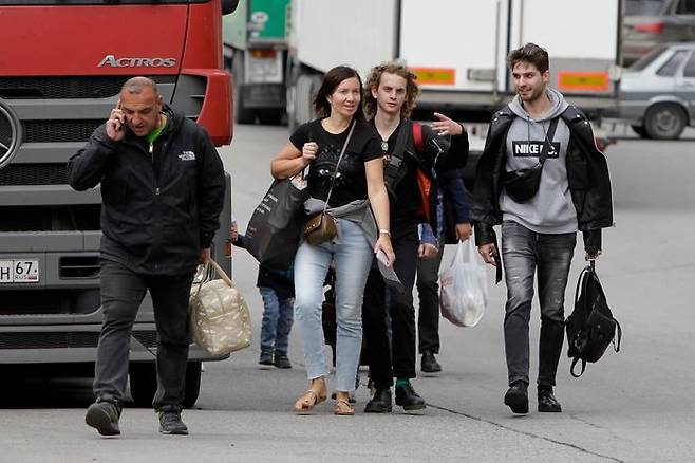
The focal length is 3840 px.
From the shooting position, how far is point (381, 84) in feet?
65.2

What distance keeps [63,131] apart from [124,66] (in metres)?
0.45

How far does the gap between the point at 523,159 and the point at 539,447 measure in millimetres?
2697

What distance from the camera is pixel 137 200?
57.4ft

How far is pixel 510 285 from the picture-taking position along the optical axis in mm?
20000

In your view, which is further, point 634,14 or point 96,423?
point 634,14

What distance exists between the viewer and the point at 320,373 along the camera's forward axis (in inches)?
768

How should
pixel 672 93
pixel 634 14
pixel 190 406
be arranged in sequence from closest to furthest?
pixel 190 406 < pixel 672 93 < pixel 634 14

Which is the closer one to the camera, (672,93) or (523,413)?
(523,413)

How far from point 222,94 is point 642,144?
142 feet

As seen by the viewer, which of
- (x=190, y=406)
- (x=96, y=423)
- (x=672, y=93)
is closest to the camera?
(x=96, y=423)

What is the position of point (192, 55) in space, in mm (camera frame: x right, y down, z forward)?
(-785, -892, 19484)

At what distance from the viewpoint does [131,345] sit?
19.4m

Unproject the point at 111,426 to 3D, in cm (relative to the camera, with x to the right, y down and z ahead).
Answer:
(-106, 88, 1728)

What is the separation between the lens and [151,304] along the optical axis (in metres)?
19.5

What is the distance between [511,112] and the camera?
1998 centimetres

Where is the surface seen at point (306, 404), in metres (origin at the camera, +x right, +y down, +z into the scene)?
(-0.21, 0.88, 19.53)

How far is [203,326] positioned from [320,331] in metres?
1.20

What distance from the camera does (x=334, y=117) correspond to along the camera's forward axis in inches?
760

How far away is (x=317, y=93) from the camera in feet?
64.1

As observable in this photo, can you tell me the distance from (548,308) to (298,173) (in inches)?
69.0

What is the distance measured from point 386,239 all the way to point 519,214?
4.08 ft

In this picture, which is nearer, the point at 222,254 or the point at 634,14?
the point at 222,254
